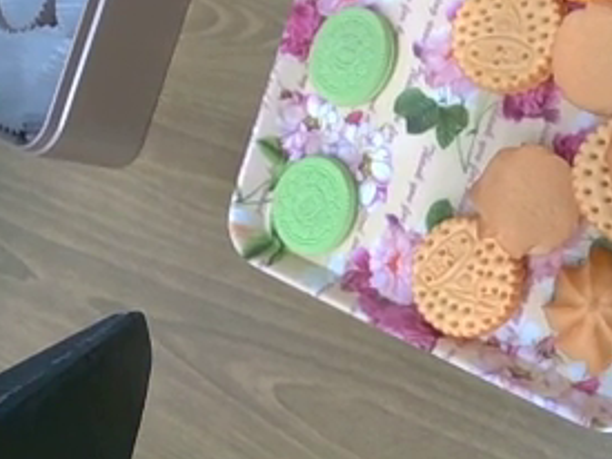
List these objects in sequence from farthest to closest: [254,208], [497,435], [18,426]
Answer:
[254,208]
[497,435]
[18,426]

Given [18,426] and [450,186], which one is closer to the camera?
[18,426]

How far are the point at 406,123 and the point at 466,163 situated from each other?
3.5 centimetres

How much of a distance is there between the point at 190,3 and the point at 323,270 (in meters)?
0.167

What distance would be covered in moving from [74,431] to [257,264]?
0.916 feet

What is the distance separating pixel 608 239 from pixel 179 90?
0.242 m

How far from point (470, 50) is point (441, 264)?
8.6 centimetres

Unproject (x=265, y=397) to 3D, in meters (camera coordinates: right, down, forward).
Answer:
(-0.018, 0.078, 0.413)

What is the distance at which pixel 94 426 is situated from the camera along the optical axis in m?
0.127

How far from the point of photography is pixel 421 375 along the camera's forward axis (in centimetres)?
36.4

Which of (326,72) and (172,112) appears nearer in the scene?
(326,72)

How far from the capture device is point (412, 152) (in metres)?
0.368

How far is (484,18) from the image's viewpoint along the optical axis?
1.111ft

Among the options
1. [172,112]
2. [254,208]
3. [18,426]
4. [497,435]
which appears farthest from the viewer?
[172,112]

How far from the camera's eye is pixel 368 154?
0.382 m

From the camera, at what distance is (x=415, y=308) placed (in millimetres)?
364

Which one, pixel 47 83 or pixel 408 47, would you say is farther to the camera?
pixel 47 83

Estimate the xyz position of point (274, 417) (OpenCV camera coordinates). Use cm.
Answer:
(-1.4, 8.7, 40.9)

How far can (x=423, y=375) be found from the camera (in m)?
0.363

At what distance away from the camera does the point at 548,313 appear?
32.2 centimetres

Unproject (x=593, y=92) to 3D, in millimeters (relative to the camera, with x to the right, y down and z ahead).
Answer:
(105, -50, 307)

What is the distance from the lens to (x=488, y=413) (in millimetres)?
345

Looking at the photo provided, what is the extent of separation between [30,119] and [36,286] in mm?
97
